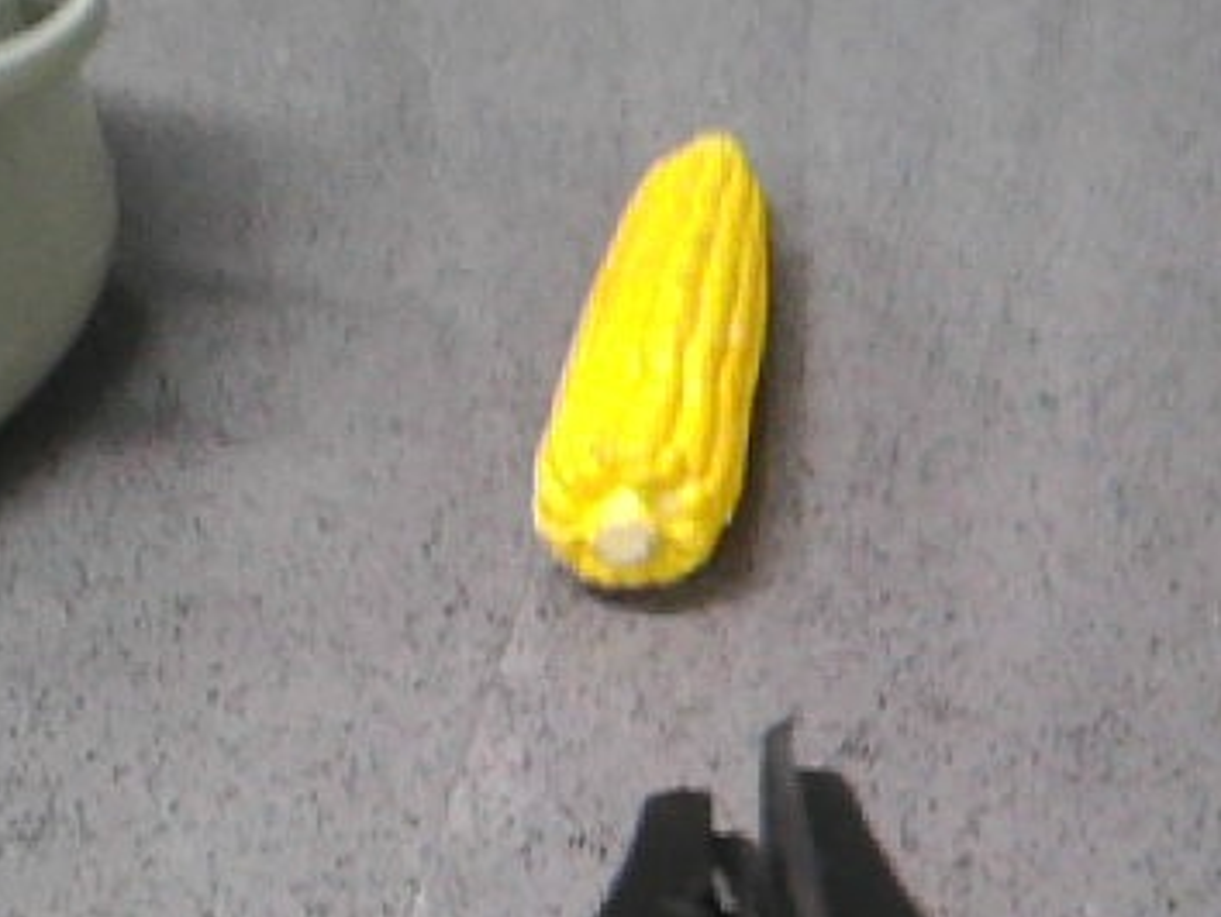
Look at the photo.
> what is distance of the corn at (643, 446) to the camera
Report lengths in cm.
37.9 centimetres
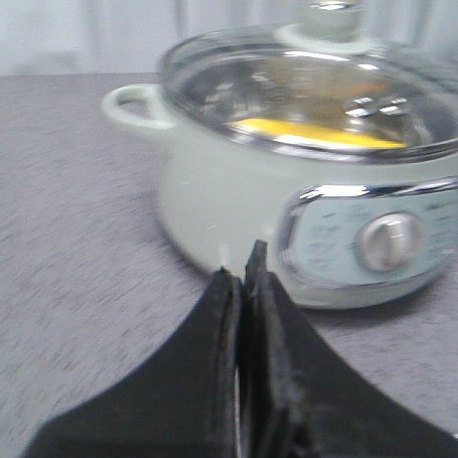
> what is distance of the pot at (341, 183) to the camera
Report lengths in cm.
27.5 centimetres
